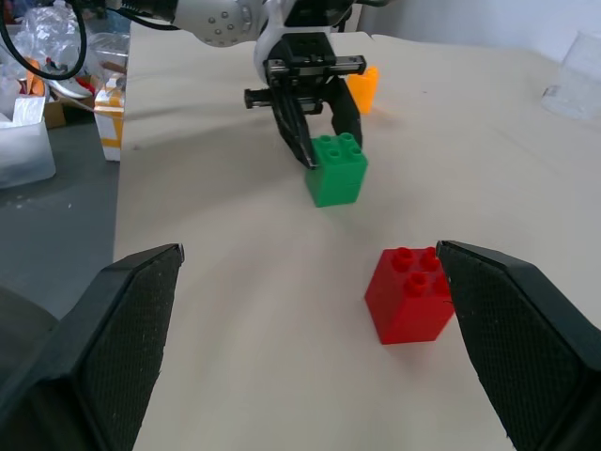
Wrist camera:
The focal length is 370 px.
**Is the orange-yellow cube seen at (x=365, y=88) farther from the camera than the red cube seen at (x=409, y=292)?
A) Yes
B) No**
A)

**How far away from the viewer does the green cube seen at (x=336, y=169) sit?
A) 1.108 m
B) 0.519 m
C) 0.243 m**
C)

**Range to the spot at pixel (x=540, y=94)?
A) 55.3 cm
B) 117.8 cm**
A)

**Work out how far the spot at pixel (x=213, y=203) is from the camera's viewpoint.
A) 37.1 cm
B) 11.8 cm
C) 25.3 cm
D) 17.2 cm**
C)

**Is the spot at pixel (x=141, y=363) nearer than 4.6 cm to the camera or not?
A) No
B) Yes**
A)

